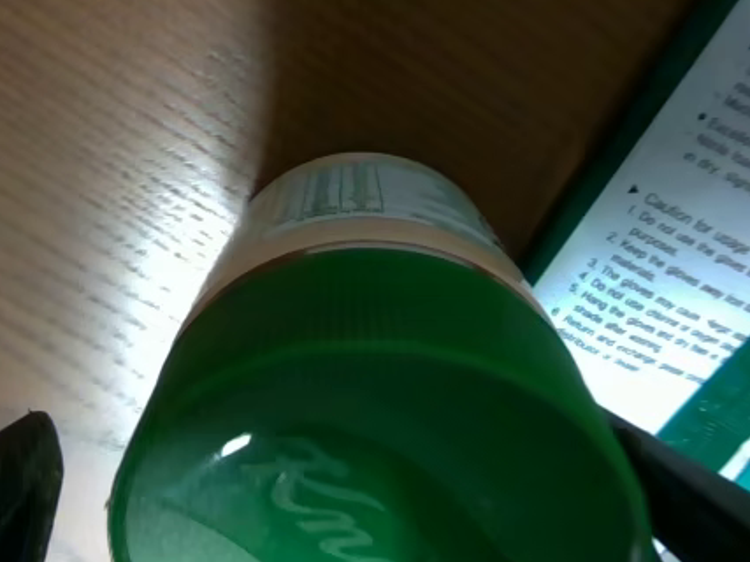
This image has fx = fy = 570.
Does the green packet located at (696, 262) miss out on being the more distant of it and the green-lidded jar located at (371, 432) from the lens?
no
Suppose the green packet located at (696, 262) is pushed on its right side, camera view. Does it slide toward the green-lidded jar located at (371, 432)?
yes
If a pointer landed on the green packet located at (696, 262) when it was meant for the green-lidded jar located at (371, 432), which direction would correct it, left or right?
left
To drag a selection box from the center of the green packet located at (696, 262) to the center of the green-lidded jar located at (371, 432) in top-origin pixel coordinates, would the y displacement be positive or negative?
positive
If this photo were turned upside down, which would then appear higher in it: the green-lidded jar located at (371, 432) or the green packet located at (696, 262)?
the green-lidded jar
